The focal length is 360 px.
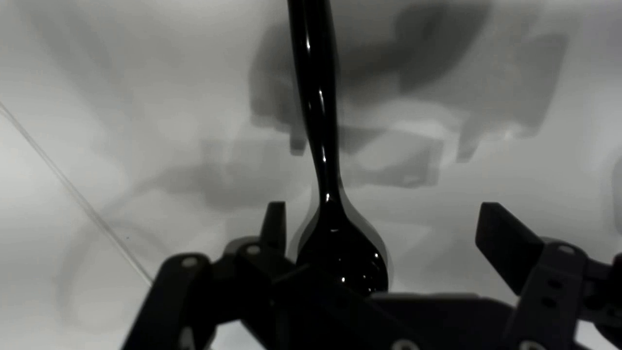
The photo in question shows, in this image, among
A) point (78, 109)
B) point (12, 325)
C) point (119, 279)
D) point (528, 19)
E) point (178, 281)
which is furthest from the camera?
point (12, 325)

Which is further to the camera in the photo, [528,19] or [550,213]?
[550,213]

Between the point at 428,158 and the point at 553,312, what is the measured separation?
131 millimetres

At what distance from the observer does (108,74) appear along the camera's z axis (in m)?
0.194

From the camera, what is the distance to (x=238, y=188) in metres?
0.217

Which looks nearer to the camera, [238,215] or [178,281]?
[178,281]

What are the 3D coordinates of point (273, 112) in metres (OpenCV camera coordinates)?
(-0.022, -0.035, 0.198)

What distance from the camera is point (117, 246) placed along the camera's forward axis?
238 millimetres

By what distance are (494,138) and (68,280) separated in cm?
29.5

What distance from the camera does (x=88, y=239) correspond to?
9.35 inches

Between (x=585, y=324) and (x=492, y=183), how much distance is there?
0.131 metres

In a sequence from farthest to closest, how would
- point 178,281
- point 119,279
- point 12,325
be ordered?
point 12,325 → point 119,279 → point 178,281

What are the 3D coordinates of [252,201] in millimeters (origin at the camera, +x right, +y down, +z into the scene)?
(-38, 16, 220)

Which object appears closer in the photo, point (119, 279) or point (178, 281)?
point (178, 281)

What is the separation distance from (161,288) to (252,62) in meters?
0.129

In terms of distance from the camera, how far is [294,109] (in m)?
0.197

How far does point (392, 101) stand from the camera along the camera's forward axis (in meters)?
0.194

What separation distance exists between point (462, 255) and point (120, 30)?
23.7 centimetres

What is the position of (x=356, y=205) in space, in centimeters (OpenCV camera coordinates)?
(2.6, 1.9, 21.9)

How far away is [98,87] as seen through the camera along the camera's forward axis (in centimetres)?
19.7

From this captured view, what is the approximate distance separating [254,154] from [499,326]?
154 millimetres

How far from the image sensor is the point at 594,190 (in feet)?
0.678

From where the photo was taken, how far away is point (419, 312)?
90 millimetres
